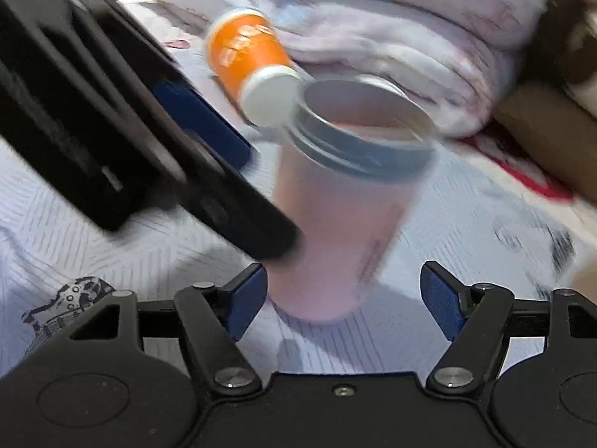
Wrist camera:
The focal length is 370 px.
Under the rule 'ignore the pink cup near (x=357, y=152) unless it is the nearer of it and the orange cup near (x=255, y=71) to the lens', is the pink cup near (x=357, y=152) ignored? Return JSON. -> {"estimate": "no"}
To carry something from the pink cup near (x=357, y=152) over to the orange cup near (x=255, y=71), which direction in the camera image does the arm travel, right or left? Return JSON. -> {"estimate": "left"}
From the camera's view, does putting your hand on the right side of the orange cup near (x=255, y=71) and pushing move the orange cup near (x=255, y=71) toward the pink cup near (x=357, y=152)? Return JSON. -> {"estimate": "no"}
